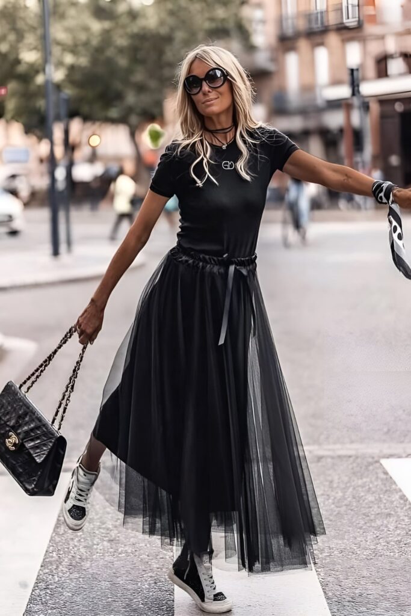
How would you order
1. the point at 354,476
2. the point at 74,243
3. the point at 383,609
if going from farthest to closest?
the point at 74,243 > the point at 354,476 > the point at 383,609

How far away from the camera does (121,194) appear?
73.7 ft

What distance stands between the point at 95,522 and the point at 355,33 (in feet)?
10.7

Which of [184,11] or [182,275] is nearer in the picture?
[182,275]

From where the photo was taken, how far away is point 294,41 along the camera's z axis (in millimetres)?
15906

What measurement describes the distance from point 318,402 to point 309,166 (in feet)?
11.5

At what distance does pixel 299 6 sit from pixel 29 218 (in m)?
33.8

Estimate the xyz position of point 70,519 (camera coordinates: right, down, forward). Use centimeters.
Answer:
(-49, 77, 394)

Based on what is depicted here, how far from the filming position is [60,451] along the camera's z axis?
149 inches

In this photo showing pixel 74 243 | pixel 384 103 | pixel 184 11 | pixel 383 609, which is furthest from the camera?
pixel 184 11

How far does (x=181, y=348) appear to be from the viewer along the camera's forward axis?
3.62 metres

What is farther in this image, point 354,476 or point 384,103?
point 384,103

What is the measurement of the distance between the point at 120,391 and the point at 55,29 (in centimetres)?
4057

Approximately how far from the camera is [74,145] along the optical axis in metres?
56.6

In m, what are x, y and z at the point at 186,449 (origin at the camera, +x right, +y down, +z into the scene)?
(-0.06, 0.46, 3.53)

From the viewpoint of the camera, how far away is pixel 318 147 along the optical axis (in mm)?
44156

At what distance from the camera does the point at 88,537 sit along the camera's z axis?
14.5 ft

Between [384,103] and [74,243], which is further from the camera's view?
[74,243]

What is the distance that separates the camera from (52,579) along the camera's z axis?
3938mm

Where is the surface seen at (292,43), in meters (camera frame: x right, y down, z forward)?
(1.52, -4.61, 18.86)

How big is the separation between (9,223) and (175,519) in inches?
962

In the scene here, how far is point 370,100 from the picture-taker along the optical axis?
7797mm

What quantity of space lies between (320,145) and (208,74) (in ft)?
136
